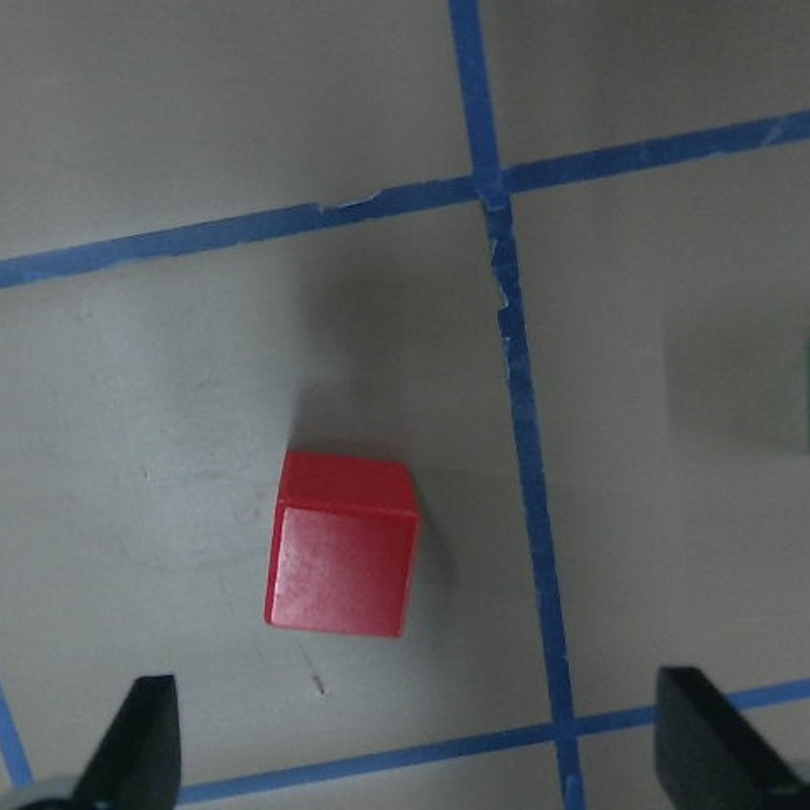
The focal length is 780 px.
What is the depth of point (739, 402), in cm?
30.6
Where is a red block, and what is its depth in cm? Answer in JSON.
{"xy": [348, 515], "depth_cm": 26.2}
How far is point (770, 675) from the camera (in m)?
0.34
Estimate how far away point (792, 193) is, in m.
0.28
